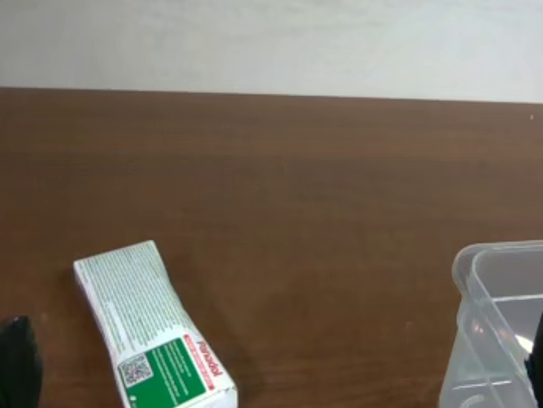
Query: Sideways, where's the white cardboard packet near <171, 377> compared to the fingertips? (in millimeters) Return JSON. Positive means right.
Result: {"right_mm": -57}
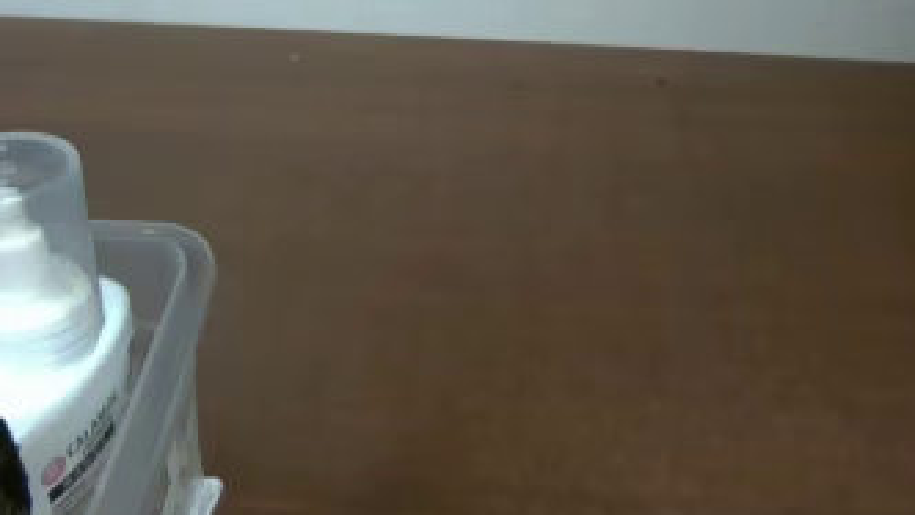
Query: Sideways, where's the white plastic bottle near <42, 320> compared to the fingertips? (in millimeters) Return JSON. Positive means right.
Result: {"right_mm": -91}
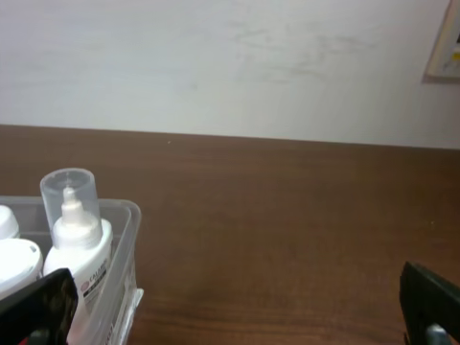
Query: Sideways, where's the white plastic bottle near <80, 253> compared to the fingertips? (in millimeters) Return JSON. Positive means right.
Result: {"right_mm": -92}
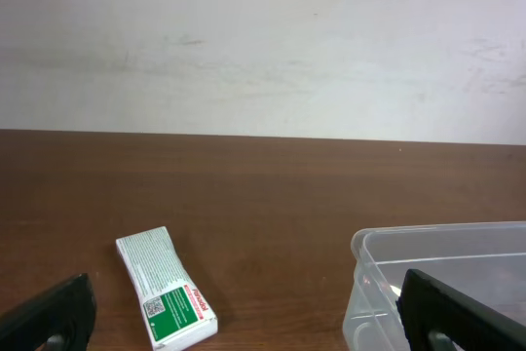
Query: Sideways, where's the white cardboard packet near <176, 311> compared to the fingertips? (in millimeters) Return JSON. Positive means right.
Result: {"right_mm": -57}
